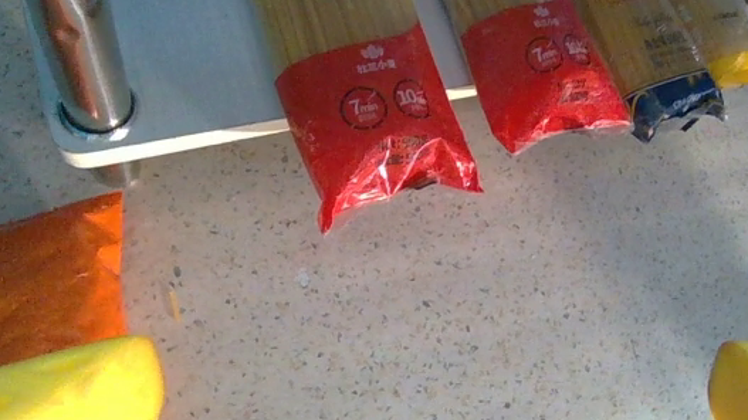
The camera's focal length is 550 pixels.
As the frame is displayed, does the orange bag at (46, 273) sit down or up from the red pack at (366, 107)?
A. down
B. up
Answer: A.
Which way must the orange bag at (46, 273) move to reach the red pack at (366, 107), left or right?
A. left
B. right
Answer: B.
